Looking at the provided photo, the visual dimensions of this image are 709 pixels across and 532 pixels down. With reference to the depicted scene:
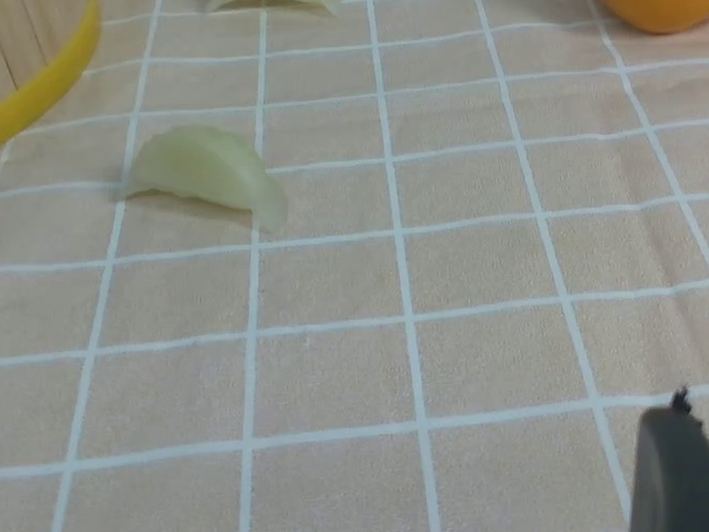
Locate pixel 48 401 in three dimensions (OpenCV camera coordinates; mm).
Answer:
(-88, 39, 285)

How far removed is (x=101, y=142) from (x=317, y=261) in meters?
0.113

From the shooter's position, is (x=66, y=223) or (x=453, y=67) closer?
(x=66, y=223)

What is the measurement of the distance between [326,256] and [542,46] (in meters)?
0.144

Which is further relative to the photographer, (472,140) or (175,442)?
(472,140)

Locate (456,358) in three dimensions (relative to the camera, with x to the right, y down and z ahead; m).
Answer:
(0.030, 0.027, 0.280)

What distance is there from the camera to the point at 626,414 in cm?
26.0

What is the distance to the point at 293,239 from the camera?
32.5 cm

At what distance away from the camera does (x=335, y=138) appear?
0.362m

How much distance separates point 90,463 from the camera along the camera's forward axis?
0.880 feet

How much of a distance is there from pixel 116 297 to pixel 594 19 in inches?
9.04

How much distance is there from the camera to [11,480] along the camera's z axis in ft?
0.878

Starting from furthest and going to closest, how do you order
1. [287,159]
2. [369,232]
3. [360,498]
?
[287,159], [369,232], [360,498]

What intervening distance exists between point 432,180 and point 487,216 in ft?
0.091

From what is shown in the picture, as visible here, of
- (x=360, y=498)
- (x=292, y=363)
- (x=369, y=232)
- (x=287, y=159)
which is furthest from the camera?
(x=287, y=159)

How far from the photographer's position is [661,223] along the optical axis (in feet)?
1.021

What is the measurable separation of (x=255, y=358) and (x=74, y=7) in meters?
0.194

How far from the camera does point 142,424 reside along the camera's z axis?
276mm

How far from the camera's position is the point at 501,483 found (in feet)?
0.818

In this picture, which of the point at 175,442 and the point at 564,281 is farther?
the point at 564,281

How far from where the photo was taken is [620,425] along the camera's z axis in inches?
10.16

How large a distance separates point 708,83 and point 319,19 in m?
0.168

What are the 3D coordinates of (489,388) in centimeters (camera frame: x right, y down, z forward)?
(3.8, 3.5, 27.1)
